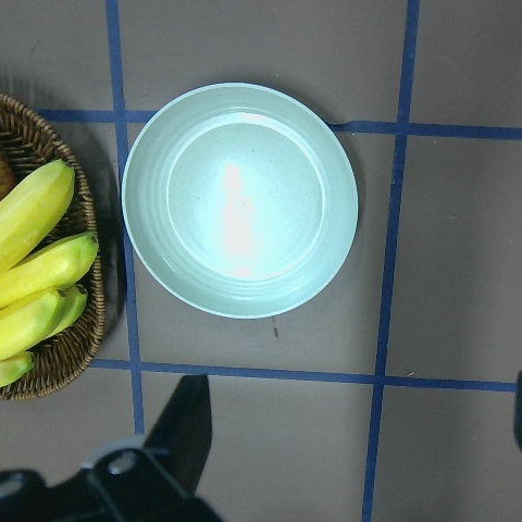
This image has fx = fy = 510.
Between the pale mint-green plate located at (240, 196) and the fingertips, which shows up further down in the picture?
The fingertips
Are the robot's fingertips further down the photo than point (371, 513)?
No
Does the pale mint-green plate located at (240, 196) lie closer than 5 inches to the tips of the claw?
No
